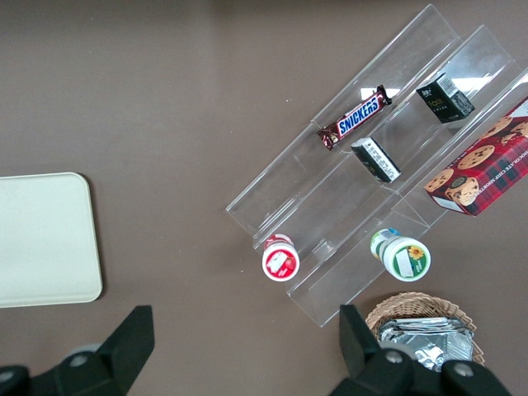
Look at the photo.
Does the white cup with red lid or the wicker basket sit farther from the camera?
The wicker basket

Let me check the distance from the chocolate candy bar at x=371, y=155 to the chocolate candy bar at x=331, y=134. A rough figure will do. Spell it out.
Ninety-one millimetres

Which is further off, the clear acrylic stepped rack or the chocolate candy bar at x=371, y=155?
The clear acrylic stepped rack

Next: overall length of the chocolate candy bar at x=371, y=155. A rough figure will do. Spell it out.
Seventy-seven millimetres

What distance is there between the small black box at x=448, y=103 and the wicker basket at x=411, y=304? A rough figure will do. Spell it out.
Three hundred seventy-three millimetres

